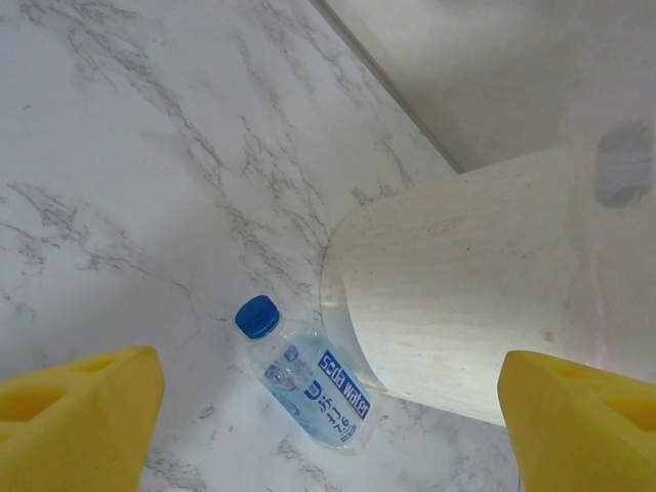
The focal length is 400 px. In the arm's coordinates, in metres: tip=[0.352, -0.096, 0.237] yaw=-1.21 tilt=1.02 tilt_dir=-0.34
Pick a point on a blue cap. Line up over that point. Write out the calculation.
Blue cap: pixel (258, 317)
Where the gripper would land: (69, 336)
Offset right in the picture: about 0.115 m
Offset up in the picture: about 0.014 m
Picture right, in the arm's axes = (cos(yaw), sin(yaw)) = (cos(-1.21), sin(-1.21)) = (0.353, -0.936)
Picture up, in the arm's axes = (-sin(yaw), cos(yaw)) = (0.936, 0.353)
Move = offset right * picture right + offset up * picture up = 0.115 * (0.353, -0.936) + 0.014 * (0.936, 0.353) = (0.054, -0.103) m
Target = tip + move = (0.352, -0.096) + (0.054, -0.103) = (0.406, -0.199) m
Length of the move = sqrt(0.054^2 + (-0.103)^2) = 0.116 m
Lined up to begin with (within 0.02 m)? 0.116 >= 0.02, so no
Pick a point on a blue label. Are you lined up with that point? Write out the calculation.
Blue label: pixel (320, 392)
Where the gripper would land: (69, 336)
Offset right in the picture: about 0.163 m
Offset up in the picture: about -0.043 m
Picture right, in the arm's axes = (cos(yaw), sin(yaw)) = (cos(-1.21), sin(-1.21)) = (0.353, -0.936)
Picture up, in the arm's axes = (-sin(yaw), cos(yaw)) = (0.936, 0.353)
Move = offset right * picture right + offset up * picture up = 0.163 * (0.353, -0.936) + (-0.043) * (0.936, 0.353) = (0.017, -0.168) m
Target = tip + move = (0.352, -0.096) + (0.017, -0.168) = (0.369, -0.264) m
Length of the move = sqrt(0.017^2 + (-0.168)^2) = 0.169 m
Lined up (within 0.02 m)? 0.169 >= 0.02, so no
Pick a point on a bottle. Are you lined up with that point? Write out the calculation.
Bottle: pixel (299, 366)
Where the gripper would land: (69, 336)
Offset right in the picture: about 0.146 m
Offset up in the picture: about -0.023 m
Picture right, in the arm's axes = (cos(yaw), sin(yaw)) = (cos(-1.21), sin(-1.21)) = (0.353, -0.936)
Picture up, in the arm's axes = (-sin(yaw), cos(yaw)) = (0.936, 0.353)
Move = offset right * picture right + offset up * picture up = 0.146 * (0.353, -0.936) + (-0.023) * (0.936, 0.353) = (0.030, -0.145) m
Target = tip + move = (0.352, -0.096) + (0.030, -0.145) = (0.382, -0.241) m
Length of the move = sqrt(0.030^2 + (-0.145)^2) = 0.148 m
Lined up (within 0.02 m)? 0.148 >= 0.02, so no
